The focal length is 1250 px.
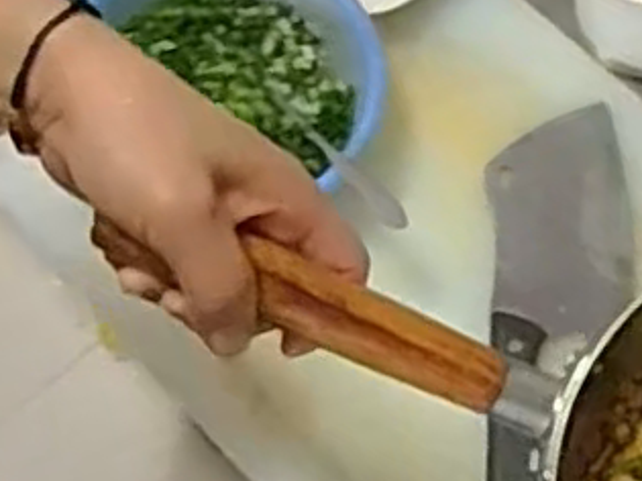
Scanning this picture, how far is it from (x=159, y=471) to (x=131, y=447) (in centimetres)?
4.9

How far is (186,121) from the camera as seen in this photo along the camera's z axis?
397mm

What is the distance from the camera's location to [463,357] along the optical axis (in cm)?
42.4

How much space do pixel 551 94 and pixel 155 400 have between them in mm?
857

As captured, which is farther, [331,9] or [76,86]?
[331,9]

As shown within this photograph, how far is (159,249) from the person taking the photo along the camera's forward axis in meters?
0.391

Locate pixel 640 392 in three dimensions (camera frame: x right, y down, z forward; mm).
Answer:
(128, 61, 495)

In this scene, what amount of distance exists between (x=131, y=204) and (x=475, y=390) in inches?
5.16

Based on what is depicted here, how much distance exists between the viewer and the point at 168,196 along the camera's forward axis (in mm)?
381

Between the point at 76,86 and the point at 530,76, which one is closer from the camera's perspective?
the point at 76,86

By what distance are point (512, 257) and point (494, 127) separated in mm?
80

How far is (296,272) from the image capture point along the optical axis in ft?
1.363

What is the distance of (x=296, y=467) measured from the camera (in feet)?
2.117

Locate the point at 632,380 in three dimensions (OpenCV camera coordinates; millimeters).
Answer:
(124, 56, 494)

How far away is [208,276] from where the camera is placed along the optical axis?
1.284 feet

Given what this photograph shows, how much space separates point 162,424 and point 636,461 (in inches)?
40.31

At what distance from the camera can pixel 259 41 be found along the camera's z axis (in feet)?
2.341

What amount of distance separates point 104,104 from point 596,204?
35.7 centimetres

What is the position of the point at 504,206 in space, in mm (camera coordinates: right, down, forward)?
(101, -18, 687)

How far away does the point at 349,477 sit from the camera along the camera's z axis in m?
0.642
